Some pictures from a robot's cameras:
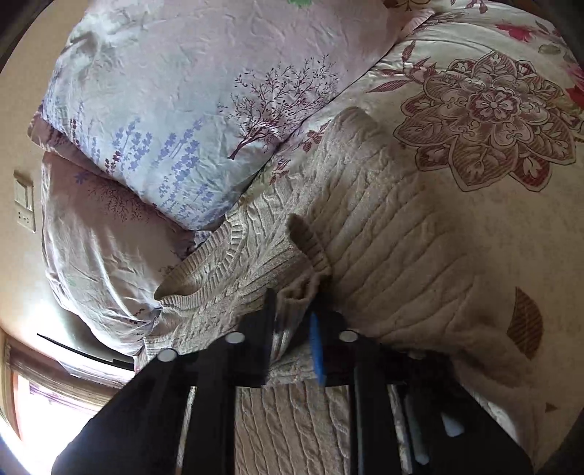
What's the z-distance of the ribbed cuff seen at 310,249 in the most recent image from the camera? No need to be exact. It's 121 mm away.
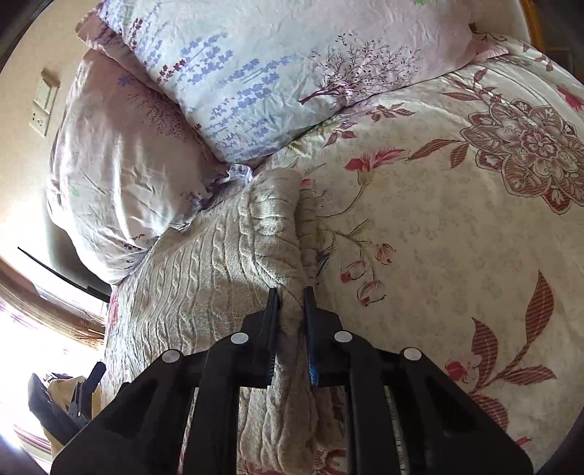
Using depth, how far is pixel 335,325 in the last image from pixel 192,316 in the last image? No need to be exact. My estimate is 111 mm.
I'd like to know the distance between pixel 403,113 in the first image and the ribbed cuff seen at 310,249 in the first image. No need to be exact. Around 123 mm.
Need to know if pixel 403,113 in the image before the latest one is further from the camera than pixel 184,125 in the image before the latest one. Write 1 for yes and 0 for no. 0
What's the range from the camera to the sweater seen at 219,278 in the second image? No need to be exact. 154 mm from the camera.
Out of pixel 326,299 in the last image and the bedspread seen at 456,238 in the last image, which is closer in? The bedspread seen at 456,238 in the last image sits closer.
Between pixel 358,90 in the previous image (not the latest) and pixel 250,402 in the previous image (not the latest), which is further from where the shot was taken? I think pixel 358,90 in the previous image (not the latest).
